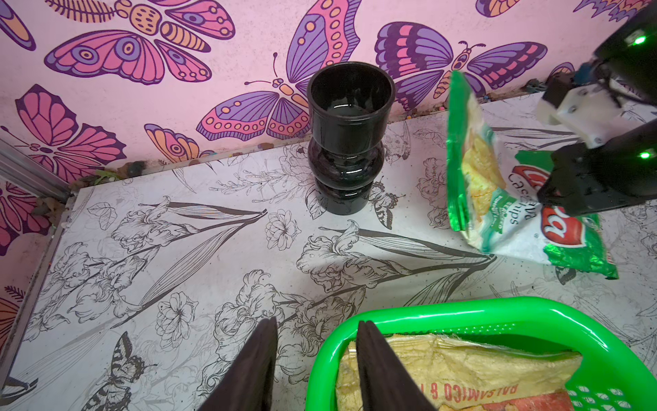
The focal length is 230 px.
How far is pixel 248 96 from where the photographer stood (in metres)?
0.399

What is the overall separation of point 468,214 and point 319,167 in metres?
0.193

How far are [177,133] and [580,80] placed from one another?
0.568 meters

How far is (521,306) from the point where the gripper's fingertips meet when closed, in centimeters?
21.4

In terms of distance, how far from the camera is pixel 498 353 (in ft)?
0.686

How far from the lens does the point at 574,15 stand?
0.410 metres

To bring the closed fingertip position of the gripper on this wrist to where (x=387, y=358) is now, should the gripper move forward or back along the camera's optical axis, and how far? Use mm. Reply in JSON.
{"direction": "back", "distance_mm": 23}

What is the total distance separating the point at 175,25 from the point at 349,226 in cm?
35.3

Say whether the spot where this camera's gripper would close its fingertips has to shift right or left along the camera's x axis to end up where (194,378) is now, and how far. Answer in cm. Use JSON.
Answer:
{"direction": "left", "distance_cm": 14.4}

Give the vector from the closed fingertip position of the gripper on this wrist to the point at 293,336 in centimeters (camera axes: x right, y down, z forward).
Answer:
(-3.0, 10.6, 19.1)

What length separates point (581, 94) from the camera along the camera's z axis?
0.801ft

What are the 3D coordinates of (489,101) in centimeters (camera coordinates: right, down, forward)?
(36.2, -19.8, 48.5)

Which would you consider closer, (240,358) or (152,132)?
(240,358)

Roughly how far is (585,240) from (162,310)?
0.544 meters

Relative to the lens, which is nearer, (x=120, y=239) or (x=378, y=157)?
(x=378, y=157)

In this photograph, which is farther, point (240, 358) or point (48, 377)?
point (48, 377)

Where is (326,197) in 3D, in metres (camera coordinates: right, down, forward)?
(0.013, -0.005, 0.342)

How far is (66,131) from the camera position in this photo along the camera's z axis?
37.8 cm

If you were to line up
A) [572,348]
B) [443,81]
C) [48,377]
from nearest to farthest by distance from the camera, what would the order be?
1. [572,348]
2. [48,377]
3. [443,81]

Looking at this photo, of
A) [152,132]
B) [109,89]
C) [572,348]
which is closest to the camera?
[572,348]

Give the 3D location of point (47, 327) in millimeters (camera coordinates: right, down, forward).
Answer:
(-361, 159, 306)

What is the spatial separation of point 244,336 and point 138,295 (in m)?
0.166

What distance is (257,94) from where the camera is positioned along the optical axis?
1.305ft

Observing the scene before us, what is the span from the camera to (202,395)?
26.2 cm

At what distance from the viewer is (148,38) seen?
0.310m

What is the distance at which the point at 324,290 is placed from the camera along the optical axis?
311 millimetres

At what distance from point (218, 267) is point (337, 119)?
0.257 m
